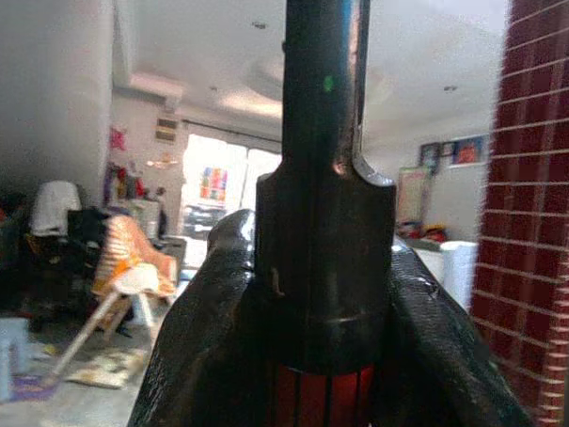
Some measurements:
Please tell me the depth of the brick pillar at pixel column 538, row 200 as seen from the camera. around 62.1cm
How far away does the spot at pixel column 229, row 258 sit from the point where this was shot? around 7.0cm
